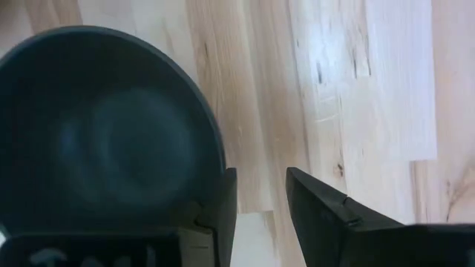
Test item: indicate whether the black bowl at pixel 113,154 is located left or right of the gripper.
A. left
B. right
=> A
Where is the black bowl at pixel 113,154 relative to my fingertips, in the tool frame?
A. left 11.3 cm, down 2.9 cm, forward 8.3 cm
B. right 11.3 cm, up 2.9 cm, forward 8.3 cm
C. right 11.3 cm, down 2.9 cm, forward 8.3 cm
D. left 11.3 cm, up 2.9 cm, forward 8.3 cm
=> A
